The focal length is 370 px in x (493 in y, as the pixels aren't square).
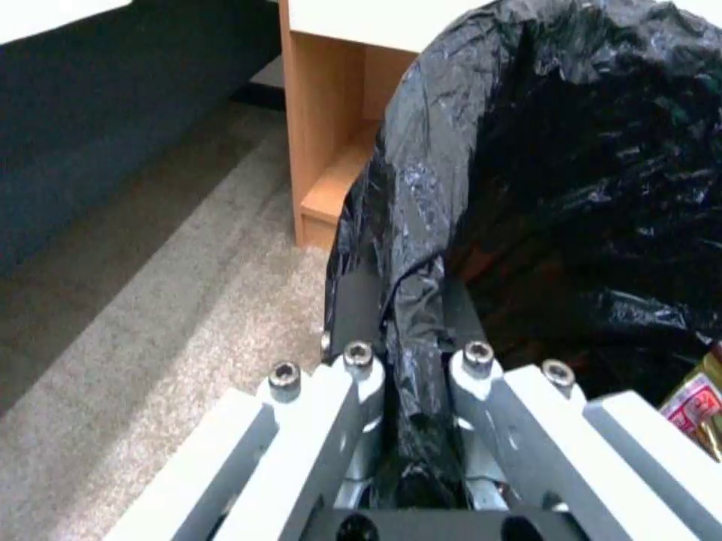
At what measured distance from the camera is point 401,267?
0.098m

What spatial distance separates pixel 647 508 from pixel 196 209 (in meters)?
0.759

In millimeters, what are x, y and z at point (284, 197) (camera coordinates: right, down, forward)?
(-152, -109, 742)

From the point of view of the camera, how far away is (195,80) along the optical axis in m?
0.491

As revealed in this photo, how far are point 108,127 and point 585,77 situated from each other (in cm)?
43.0

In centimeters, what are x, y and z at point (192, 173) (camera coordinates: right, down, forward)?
(-36.0, -15.5, 78.6)

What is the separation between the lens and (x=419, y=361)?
88 mm

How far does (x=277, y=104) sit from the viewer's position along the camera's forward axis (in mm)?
970

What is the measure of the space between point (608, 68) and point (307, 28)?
39.9 centimetres

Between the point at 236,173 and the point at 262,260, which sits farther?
the point at 236,173

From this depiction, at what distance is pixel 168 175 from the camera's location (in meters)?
0.780

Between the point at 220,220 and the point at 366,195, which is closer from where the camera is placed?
the point at 366,195

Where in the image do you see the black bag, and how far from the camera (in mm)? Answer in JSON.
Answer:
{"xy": [571, 173], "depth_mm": 172}

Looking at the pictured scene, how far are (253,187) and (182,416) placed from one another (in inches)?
15.84

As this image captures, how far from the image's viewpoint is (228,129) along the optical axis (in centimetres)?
90.4

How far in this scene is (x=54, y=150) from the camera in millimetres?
333

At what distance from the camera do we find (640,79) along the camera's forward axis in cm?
14.5

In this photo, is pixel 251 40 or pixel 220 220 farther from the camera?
pixel 220 220
